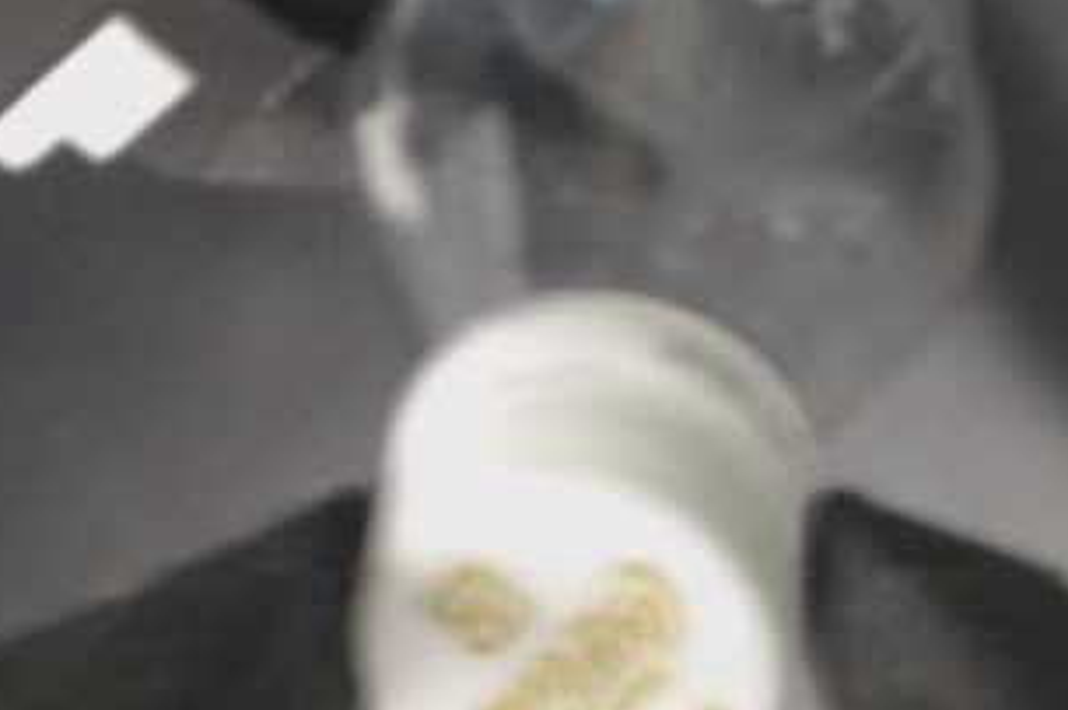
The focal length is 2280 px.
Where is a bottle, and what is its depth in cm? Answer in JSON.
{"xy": [681, 173], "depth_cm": 20.7}
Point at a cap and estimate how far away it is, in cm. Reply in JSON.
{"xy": [579, 592], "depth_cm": 15.9}
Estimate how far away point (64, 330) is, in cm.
38.3
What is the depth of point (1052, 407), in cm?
36.5
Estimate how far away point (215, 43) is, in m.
0.260
